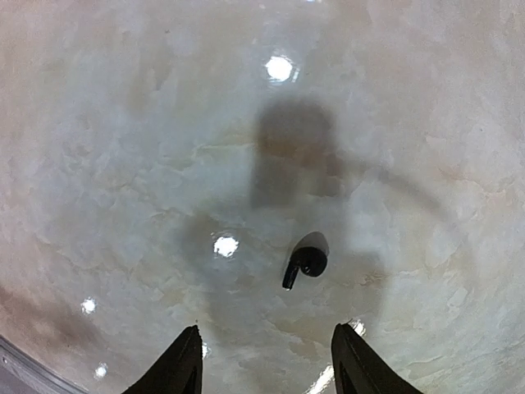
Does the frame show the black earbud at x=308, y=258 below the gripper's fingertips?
no
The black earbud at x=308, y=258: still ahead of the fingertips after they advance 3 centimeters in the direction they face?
yes
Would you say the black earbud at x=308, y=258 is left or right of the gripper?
right
